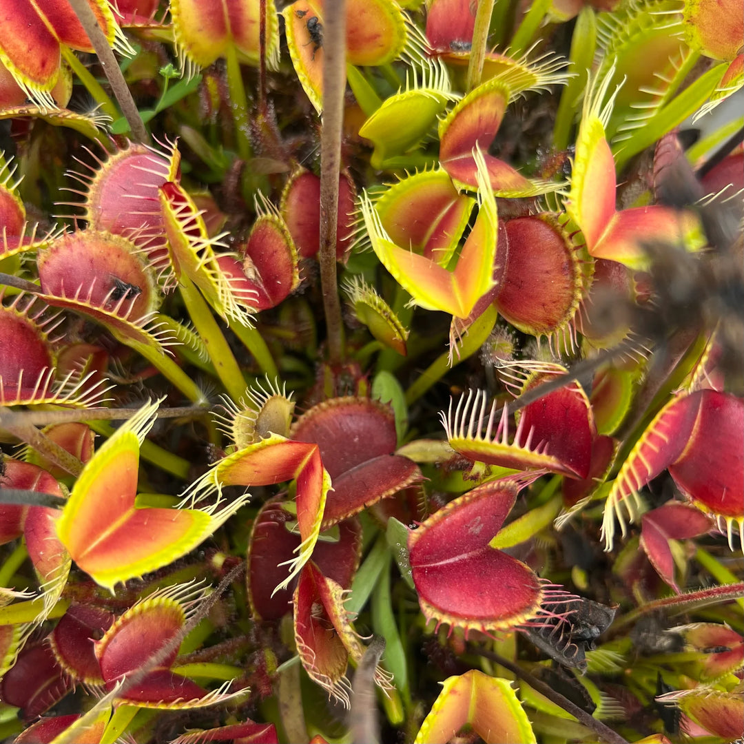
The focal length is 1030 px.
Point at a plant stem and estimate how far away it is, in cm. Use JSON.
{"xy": [581, 71], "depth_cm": 20.7}
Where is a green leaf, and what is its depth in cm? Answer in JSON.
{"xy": [400, 548], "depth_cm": 17.1}
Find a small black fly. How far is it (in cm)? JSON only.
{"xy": [313, 30], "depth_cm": 18.2}
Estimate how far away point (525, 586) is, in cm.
16.0
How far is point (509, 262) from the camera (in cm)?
17.1
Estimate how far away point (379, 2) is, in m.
0.179
